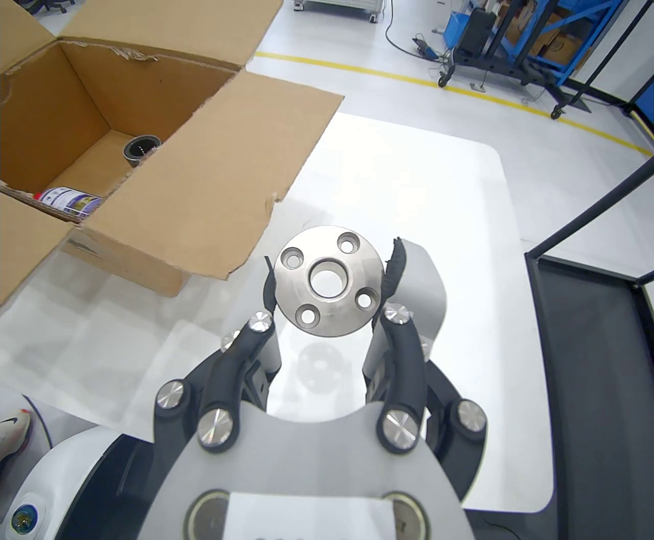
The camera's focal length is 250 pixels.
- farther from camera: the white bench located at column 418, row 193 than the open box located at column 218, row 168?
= yes
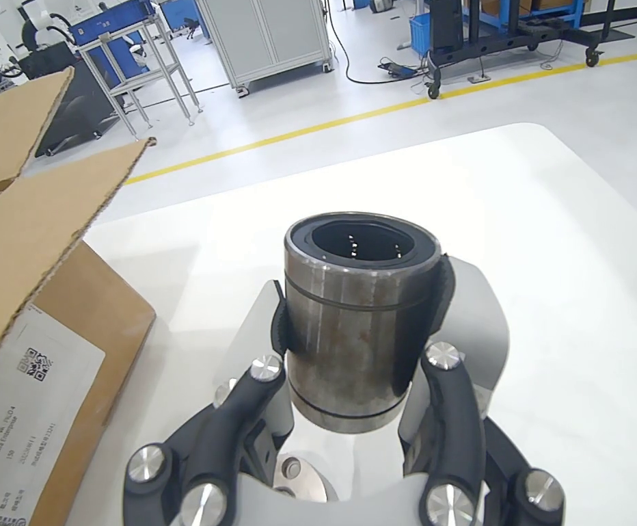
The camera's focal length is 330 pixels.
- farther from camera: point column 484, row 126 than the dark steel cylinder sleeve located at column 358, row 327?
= yes
